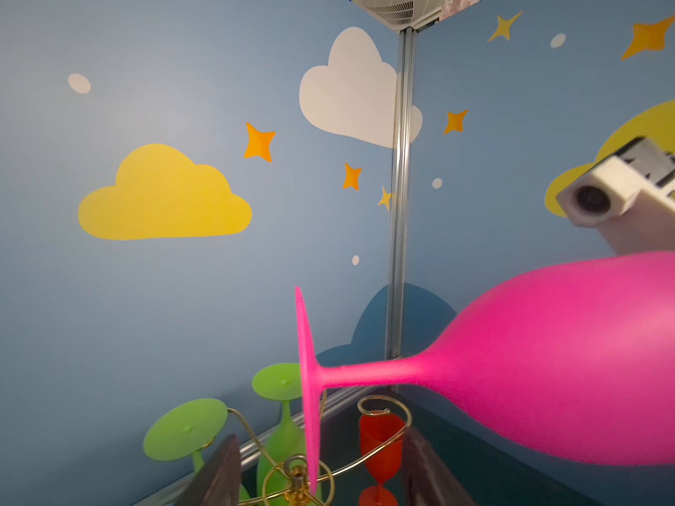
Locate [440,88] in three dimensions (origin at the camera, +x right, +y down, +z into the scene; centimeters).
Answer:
(24.1, -36.1, 73.7)

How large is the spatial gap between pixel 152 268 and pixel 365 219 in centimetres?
50.0

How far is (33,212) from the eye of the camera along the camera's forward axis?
32.6 cm

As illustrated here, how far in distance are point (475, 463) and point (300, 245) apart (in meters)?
0.596

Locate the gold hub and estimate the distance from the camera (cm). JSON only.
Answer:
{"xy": [296, 482], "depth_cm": 20.0}

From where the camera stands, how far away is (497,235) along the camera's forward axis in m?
0.678

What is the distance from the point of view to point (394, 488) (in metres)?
0.546

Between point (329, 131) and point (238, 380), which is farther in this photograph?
point (329, 131)

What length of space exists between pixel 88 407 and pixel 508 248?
82.3 cm

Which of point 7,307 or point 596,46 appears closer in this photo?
point 7,307

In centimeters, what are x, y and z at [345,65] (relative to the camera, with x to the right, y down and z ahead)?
(1.3, -37.2, 65.6)

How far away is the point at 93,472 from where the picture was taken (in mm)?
377

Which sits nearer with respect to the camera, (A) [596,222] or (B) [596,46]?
(A) [596,222]

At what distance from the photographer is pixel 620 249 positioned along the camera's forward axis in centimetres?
20.1

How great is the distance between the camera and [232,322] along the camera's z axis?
20.51 inches

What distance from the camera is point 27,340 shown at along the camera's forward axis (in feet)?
1.065

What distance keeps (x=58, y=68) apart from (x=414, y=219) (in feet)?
2.403

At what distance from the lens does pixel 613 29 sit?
539mm
